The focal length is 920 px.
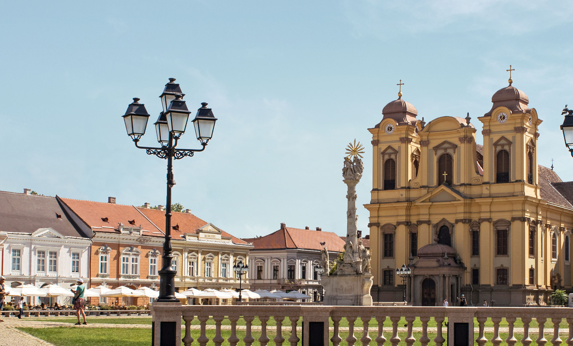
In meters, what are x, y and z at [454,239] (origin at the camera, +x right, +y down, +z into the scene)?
(13.12, 5.21, 71.35)

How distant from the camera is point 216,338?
53.2ft

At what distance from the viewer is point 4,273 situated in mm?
74133

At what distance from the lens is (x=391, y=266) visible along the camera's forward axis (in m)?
74.1

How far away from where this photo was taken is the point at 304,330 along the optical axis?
631 inches

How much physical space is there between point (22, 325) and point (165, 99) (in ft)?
75.9

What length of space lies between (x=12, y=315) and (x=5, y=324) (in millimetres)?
16262

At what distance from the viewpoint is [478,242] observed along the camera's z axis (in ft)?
231

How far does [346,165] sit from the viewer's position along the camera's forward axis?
35.7 meters

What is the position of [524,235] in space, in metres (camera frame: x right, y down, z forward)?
(17.85, 4.68, 67.90)

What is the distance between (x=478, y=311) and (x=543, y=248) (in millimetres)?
58457

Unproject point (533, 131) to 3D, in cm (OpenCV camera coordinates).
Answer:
(1948, -331, 7137)

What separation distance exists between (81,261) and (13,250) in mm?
6169

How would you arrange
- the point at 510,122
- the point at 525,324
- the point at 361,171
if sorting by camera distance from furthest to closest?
the point at 510,122, the point at 361,171, the point at 525,324

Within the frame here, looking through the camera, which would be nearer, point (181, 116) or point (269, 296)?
point (181, 116)

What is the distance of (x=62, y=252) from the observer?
77992 mm

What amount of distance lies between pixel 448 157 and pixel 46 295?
31.8 m

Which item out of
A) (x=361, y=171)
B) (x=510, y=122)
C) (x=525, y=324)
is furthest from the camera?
(x=510, y=122)

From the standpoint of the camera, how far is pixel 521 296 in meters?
67.1

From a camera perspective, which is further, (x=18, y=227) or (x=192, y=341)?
(x=18, y=227)

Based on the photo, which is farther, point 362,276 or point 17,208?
point 17,208

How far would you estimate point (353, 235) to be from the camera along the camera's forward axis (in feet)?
118

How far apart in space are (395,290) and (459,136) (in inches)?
519
